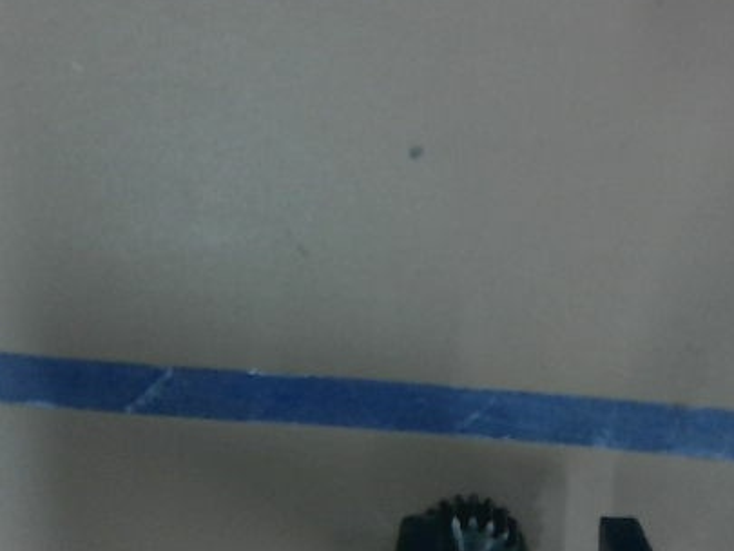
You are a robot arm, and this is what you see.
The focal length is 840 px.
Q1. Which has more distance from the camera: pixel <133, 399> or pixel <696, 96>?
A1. Pixel <133, 399> is the more distant one.

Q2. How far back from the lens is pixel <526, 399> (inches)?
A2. Maybe 6.3 in.

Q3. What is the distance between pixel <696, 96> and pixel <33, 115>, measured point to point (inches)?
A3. It's about 4.8 in.

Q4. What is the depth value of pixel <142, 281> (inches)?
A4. Somewhere near 6.5 in.

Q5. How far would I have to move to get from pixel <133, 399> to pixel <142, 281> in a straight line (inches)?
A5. Close to 0.9 in.

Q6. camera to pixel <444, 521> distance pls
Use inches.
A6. Maybe 6.3 in.

